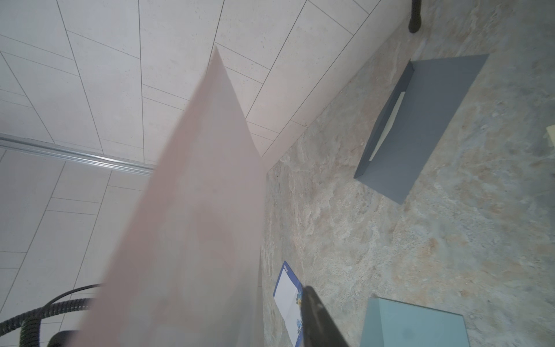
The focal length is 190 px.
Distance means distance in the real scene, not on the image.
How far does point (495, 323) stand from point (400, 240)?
0.417 feet

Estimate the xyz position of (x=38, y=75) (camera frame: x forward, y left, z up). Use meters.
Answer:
(0.421, 0.499, 0.221)

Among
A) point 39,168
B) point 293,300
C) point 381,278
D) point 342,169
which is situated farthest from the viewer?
point 39,168

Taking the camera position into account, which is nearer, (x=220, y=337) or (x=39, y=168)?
(x=220, y=337)

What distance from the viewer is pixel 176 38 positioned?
1.267 feet

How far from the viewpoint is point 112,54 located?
400mm

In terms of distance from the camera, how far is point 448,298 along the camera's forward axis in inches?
10.39

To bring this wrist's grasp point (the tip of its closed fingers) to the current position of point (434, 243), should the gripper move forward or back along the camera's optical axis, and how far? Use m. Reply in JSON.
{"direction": "forward", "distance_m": 0.192}

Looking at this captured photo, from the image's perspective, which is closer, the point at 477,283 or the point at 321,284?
the point at 477,283

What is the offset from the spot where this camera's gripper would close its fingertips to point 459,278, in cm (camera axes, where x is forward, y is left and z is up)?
(16.3, -25.3, -6.5)

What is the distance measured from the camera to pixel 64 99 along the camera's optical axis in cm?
47.4

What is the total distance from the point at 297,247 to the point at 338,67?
0.450 meters

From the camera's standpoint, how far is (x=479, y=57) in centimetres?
27.4

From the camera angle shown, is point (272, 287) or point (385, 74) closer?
point (385, 74)

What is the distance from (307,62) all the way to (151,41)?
32.8 cm

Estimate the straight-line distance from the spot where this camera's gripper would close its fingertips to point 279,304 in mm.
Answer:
580

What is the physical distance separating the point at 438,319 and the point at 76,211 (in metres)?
0.885

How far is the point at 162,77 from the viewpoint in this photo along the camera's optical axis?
449 millimetres

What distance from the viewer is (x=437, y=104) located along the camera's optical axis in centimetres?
31.1

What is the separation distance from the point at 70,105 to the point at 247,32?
1.562 feet

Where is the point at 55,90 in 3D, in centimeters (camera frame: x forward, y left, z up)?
(45.2, 49.7, 20.5)

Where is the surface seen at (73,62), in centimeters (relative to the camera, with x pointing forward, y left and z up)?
(40.5, 40.7, 23.8)

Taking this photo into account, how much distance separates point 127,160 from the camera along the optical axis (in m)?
0.683

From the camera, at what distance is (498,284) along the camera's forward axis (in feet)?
0.745

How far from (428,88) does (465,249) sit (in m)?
0.240

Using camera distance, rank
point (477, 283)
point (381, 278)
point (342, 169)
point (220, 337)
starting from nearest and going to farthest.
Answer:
1. point (220, 337)
2. point (477, 283)
3. point (381, 278)
4. point (342, 169)

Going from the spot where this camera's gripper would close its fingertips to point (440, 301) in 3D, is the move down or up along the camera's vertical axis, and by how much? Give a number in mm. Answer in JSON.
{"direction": "down", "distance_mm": 102}
